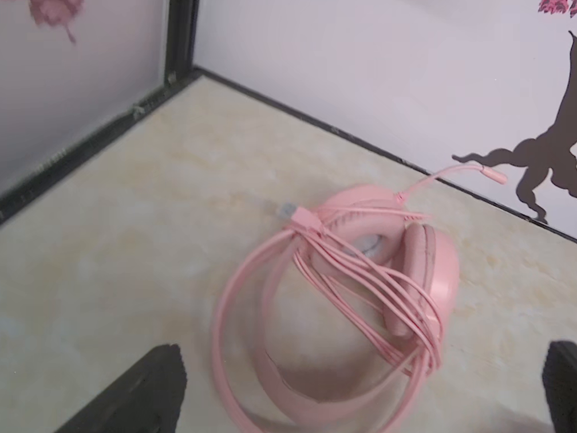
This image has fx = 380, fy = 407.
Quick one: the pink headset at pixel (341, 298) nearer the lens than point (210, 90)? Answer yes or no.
yes
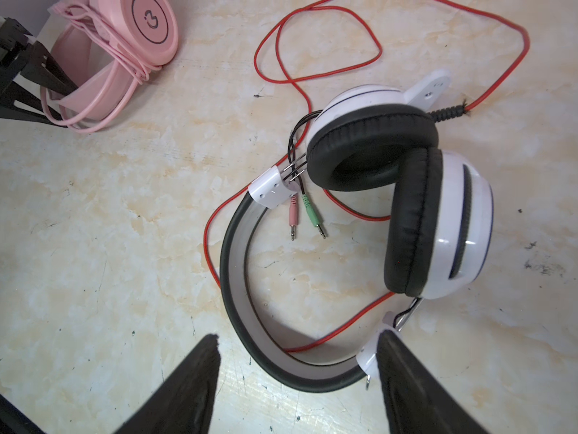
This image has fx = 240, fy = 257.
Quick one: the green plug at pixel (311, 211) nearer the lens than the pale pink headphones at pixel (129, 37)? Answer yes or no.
yes
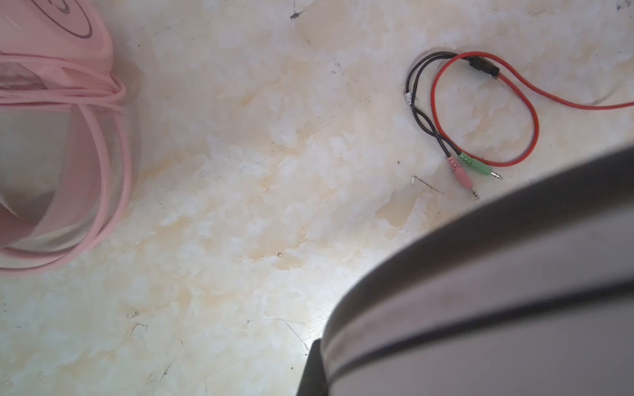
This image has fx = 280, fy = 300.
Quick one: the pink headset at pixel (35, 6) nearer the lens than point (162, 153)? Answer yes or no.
yes
